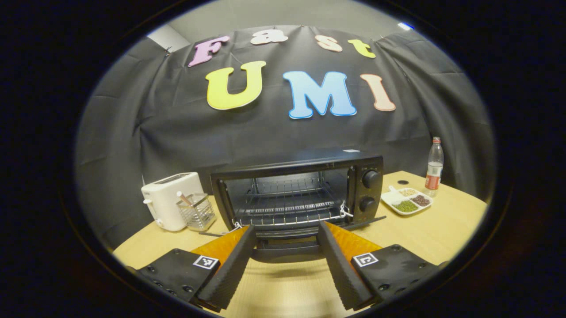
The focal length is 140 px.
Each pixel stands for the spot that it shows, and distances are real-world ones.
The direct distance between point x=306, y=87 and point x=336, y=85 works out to 17.6 cm.
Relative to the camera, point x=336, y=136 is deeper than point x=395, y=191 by 27.2 cm.
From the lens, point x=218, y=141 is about 63.7 cm away.
